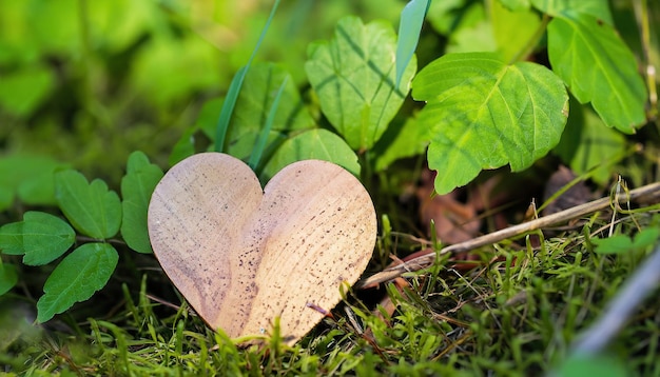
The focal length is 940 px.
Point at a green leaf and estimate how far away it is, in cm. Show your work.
Location: (487, 115)
Endpoints: (422, 123), (567, 102)
Size in pixels = √((567 - 422)² + (123 - 102)²) = 147 px
Real size ≈ 4.0 cm
Depth = focal length × real size / size in pixels = 940 × 4.0 / 147 = 25.6 cm
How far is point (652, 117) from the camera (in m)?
0.292
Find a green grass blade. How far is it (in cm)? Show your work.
Location: (267, 127)
Endpoints: (252, 169), (286, 76)
Size in pixels = √((286 - 252)² + (169 - 76)²) = 99 px
Real size ≈ 2.8 cm
Depth = focal length × real size / size in pixels = 940 × 2.8 / 99 = 26.6 cm
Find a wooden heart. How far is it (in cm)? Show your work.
Location: (261, 241)
Endpoints: (150, 231), (371, 250)
Size in pixels = √((371 - 150)² + (250 - 231)²) = 222 px
Real size ≈ 5.8 cm
Depth = focal length × real size / size in pixels = 940 × 5.8 / 222 = 24.6 cm
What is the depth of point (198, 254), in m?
0.245
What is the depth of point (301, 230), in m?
0.244
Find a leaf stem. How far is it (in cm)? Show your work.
Location: (531, 40)
Endpoints: (509, 64), (549, 16)
Size in pixels = √((549 - 509)² + (64 - 16)²) = 62 px
Real size ≈ 1.9 cm
Depth = focal length × real size / size in pixels = 940 × 1.9 / 62 = 28.8 cm
